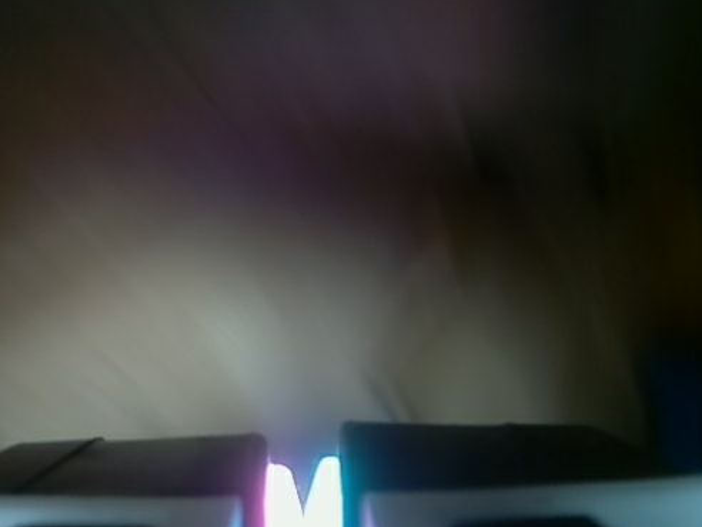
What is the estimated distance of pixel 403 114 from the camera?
119 millimetres

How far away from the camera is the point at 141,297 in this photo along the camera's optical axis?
108 mm

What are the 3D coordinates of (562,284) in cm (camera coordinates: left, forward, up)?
(-5.1, 11.9, -0.5)

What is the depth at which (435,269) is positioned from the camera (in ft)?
0.386

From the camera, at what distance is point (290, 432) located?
0.108 metres

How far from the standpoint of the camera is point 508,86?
122 mm

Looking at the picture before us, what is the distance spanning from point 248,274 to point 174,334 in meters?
0.023

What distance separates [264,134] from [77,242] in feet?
0.171

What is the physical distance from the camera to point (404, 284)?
4.60 inches

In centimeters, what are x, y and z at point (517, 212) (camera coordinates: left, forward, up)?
(-4.0, 12.0, 1.2)

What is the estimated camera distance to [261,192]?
0.377 feet

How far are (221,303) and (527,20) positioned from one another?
0.102 metres

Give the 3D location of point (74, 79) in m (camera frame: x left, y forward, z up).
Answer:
(0.065, 0.105, 0.044)

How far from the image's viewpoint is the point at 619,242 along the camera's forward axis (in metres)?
0.123

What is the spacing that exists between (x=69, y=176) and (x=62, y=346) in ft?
0.135

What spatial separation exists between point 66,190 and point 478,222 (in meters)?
0.100

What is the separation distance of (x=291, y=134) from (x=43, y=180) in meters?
0.061

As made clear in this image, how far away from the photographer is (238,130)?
113 mm
